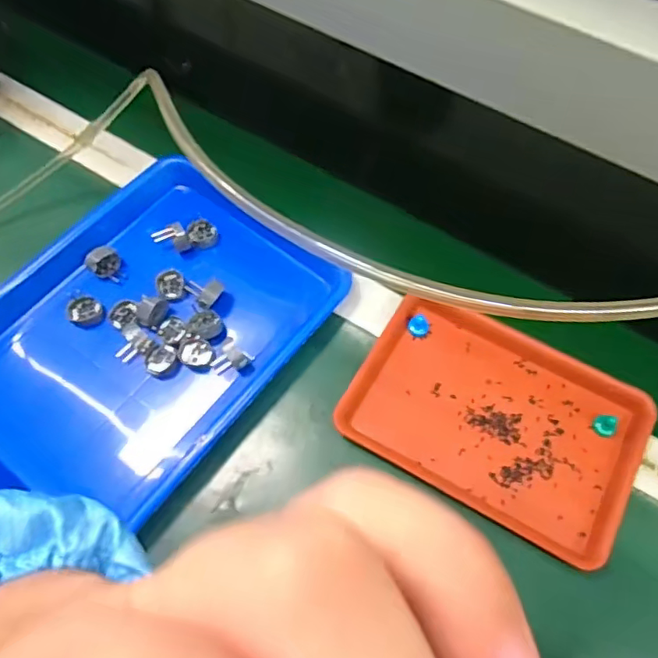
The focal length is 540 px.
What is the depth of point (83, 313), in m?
0.485
